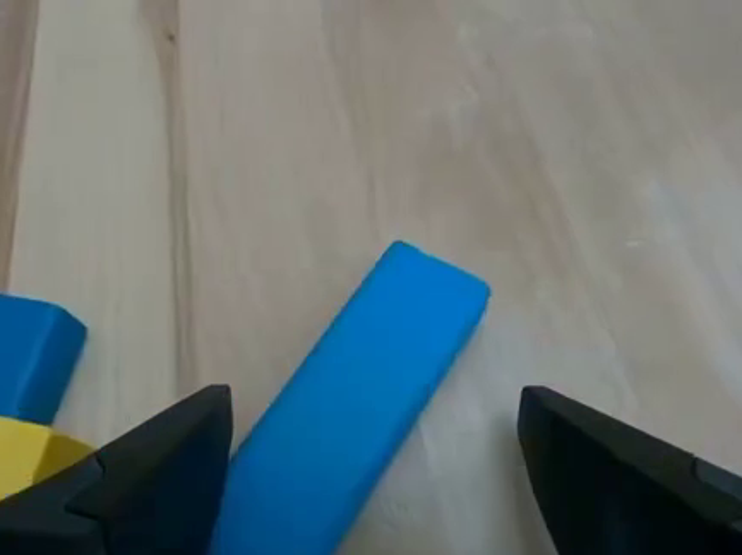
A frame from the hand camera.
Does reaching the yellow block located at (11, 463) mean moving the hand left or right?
left
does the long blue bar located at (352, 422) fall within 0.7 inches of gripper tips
yep
